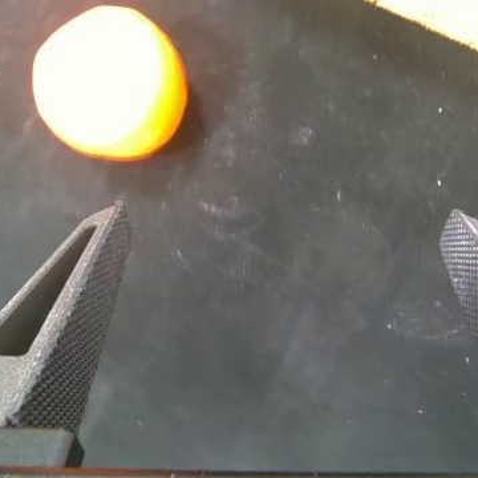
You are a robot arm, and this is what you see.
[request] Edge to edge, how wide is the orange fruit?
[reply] 7.4 cm.
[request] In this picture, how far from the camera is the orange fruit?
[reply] 20.2 cm.
